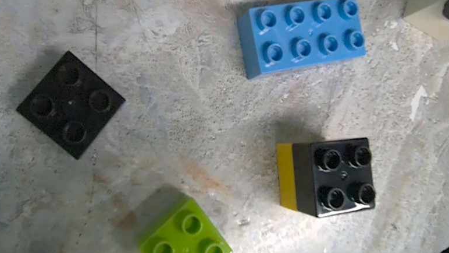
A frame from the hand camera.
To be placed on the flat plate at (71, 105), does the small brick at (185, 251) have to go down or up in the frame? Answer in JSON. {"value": "up"}
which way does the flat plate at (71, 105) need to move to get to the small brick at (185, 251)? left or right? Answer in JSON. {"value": "right"}
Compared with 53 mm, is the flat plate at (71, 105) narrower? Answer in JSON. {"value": true}
